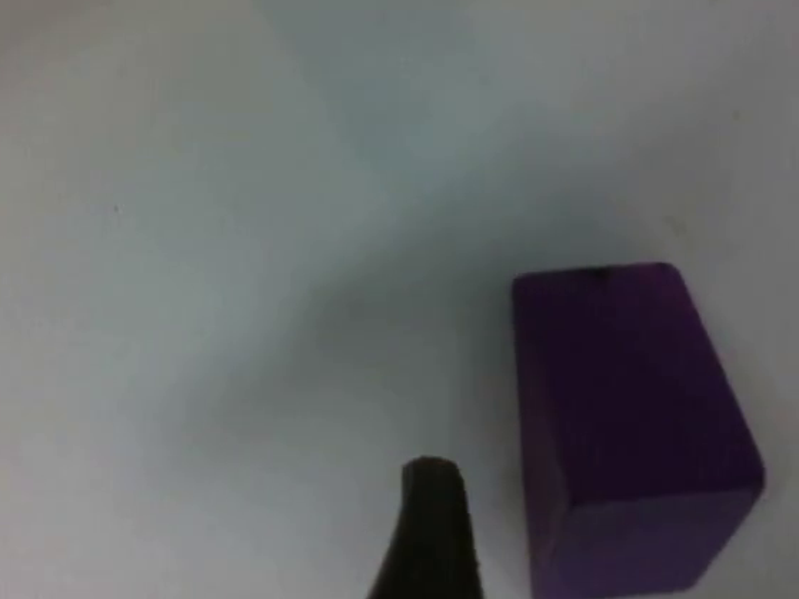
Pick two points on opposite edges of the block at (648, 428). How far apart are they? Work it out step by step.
True size ~ 3.4 cm
Edge pixels: (520, 439), (746, 421)
Size in pixels = sqrt((746 - 520)**2 + (439 - 421)**2) = 227 px
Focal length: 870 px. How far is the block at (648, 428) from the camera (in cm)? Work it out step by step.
Depth = focal length * true size / size in pixels = 870 * 3.4 / 227 = 13.0 cm
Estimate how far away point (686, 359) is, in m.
0.14
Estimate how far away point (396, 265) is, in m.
0.15
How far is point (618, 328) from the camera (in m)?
0.14
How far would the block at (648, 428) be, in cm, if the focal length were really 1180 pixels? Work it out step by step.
Depth = focal length * true size / size in pixels = 1180 * 3.4 / 227 = 17.7 cm
